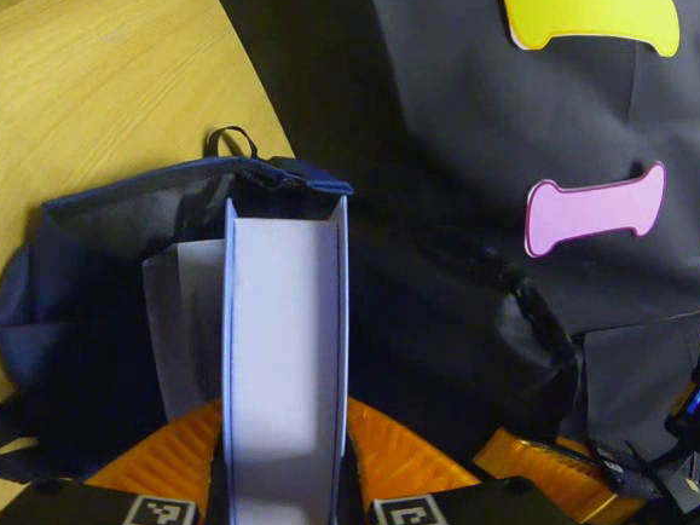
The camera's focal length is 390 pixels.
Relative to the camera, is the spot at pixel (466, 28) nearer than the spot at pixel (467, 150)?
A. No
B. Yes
B
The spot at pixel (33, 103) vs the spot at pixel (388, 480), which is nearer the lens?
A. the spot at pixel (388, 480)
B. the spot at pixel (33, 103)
A
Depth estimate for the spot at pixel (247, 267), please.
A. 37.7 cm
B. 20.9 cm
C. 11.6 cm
C
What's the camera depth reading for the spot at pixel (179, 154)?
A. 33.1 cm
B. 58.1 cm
A
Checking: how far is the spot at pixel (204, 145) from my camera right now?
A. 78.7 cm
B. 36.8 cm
B
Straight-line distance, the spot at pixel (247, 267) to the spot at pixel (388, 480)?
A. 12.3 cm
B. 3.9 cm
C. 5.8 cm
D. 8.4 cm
D
